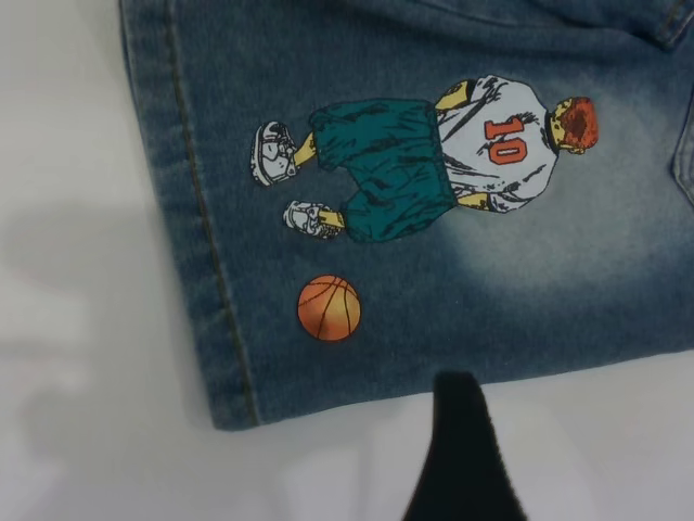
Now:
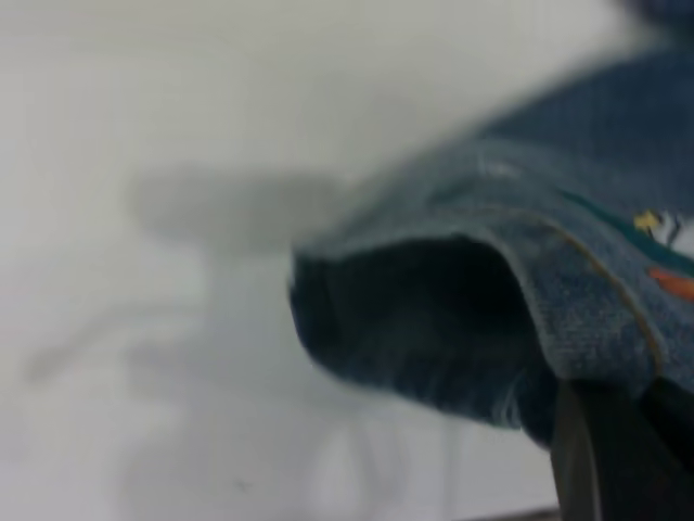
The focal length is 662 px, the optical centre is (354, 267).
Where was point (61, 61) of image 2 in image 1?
out of view
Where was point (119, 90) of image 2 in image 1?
out of view
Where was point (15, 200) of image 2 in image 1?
out of view
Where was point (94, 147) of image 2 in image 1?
out of view
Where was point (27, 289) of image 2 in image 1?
out of view
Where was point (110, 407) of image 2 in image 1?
out of view
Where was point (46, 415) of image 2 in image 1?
out of view
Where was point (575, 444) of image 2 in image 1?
on the gripper
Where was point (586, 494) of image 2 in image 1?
on the gripper
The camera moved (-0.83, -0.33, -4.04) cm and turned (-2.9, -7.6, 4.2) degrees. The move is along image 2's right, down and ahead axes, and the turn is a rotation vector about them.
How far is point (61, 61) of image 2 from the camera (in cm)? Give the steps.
In image 1: out of view, so can't triangulate
Depth ≈ 27.9 cm
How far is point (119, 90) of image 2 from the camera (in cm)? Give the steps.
In image 1: out of view, so can't triangulate
Depth ≈ 28.2 cm
